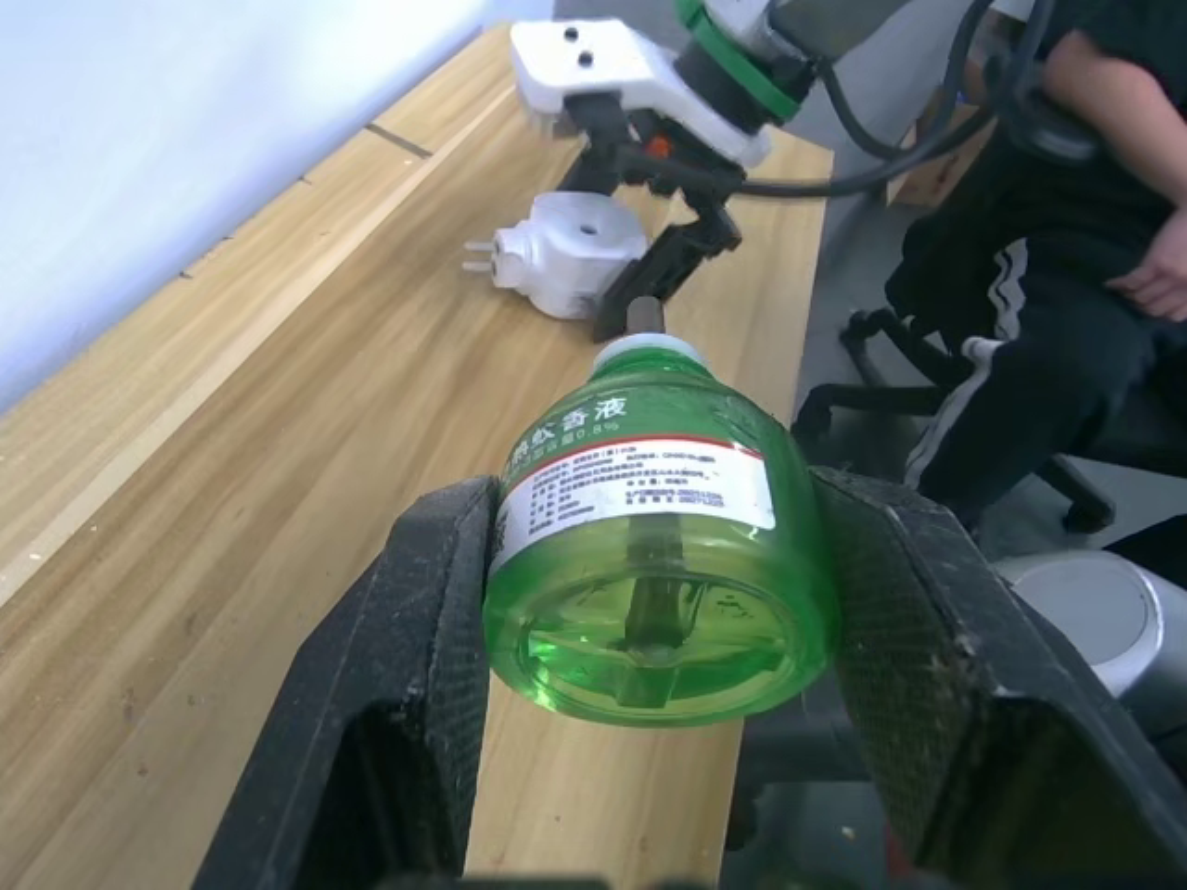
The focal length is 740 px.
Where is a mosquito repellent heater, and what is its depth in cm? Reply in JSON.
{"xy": [579, 253], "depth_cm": 34.1}
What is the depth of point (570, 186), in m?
0.380
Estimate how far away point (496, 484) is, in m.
0.094
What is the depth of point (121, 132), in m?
0.283
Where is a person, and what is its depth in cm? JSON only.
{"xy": [1069, 223], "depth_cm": 95.2}
